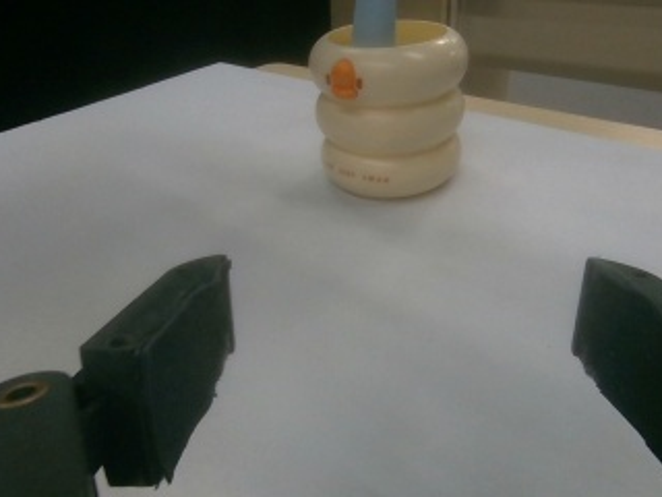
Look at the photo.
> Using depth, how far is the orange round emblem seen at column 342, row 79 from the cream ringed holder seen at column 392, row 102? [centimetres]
3.3 cm
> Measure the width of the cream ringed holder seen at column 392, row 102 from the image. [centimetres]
9.6 cm
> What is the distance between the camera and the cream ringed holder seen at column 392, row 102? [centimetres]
27.4 cm
